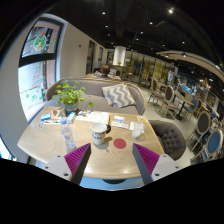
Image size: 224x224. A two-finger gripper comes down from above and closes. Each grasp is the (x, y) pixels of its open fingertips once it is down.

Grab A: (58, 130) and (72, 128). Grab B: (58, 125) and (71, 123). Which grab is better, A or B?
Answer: B

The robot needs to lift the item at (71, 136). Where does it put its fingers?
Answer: [[58, 125], [70, 123]]

